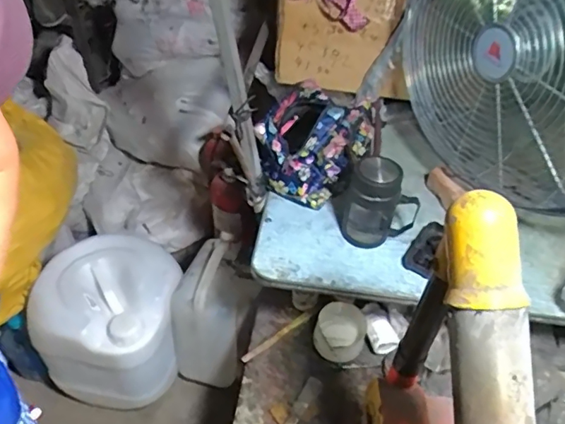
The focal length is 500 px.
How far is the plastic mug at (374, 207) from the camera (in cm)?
80.8
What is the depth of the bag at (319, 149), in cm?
91.3
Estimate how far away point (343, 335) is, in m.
0.862
